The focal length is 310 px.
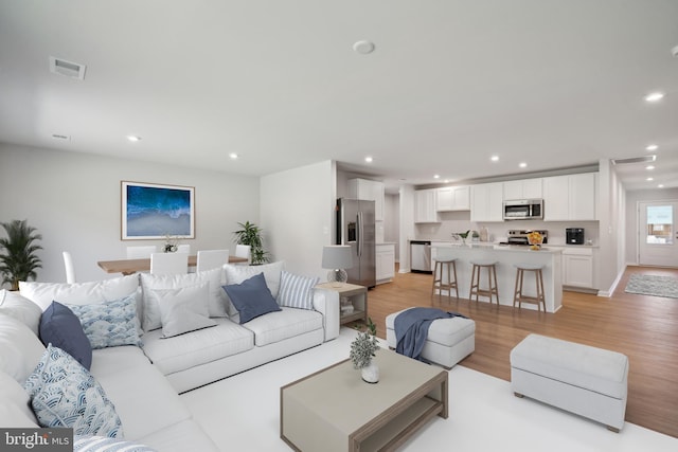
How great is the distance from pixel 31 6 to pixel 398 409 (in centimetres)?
307

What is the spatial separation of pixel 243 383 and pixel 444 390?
62.6 inches

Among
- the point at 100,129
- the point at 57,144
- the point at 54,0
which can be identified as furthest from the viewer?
the point at 57,144

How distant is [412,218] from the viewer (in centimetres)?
901

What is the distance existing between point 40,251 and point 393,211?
9293 millimetres

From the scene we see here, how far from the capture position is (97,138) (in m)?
4.31

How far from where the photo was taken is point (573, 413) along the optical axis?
2.16m

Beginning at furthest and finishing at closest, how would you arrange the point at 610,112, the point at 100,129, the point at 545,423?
the point at 100,129 > the point at 610,112 > the point at 545,423

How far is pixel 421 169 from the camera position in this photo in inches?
259

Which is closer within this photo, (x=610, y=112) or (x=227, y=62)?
(x=227, y=62)

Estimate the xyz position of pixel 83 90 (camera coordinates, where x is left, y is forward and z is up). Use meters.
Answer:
(2.31, 2.80, 1.23)

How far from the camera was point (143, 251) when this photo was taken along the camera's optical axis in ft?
16.6

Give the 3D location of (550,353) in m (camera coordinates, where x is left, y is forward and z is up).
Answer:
(-1.57, 2.29, -0.94)

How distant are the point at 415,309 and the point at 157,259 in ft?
10.3

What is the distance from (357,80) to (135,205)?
16.6 ft

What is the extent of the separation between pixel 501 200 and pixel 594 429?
5.98 meters

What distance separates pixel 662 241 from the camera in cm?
938

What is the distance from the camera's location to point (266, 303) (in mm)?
3139

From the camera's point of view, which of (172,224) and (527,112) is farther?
(172,224)

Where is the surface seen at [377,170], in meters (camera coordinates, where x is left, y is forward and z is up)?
(-0.85, 6.81, 1.21)

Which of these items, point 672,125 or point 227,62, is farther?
point 672,125

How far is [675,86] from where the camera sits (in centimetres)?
267

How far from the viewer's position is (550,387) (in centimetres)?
222
